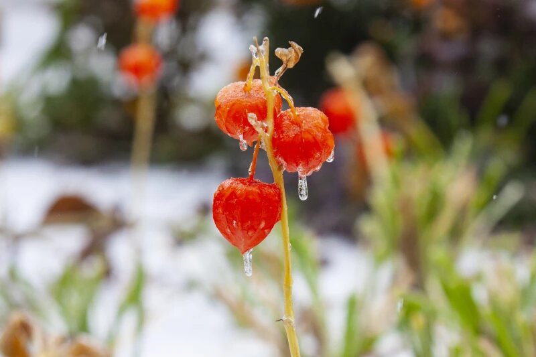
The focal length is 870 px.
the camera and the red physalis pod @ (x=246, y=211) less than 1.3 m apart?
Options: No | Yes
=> Yes
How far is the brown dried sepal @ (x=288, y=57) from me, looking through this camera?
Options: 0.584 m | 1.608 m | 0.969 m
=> 0.584 m
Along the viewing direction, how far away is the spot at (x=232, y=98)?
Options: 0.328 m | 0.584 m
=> 0.584 m
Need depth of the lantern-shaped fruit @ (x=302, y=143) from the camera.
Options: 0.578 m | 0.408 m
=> 0.578 m
